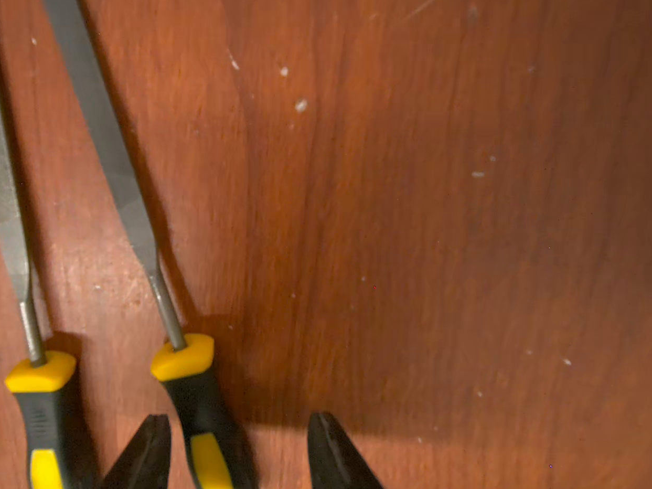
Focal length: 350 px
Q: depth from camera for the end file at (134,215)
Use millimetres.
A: It's roughly 79 millimetres from the lens.
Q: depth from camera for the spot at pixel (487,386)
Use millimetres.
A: Roughly 116 millimetres from the viewpoint.
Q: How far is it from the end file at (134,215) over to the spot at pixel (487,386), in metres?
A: Straight line: 0.109 metres.
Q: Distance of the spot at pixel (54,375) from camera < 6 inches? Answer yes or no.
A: yes
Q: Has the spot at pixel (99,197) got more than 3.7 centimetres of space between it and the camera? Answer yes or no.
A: yes
